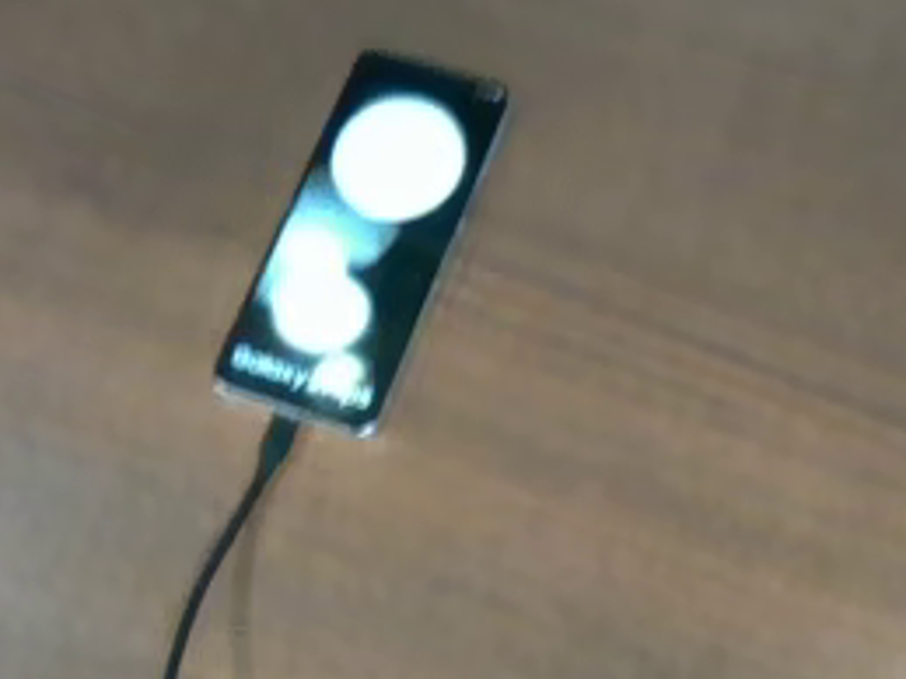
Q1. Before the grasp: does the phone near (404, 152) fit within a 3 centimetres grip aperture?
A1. no

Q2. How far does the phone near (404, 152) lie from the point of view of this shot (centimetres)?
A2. 48.3

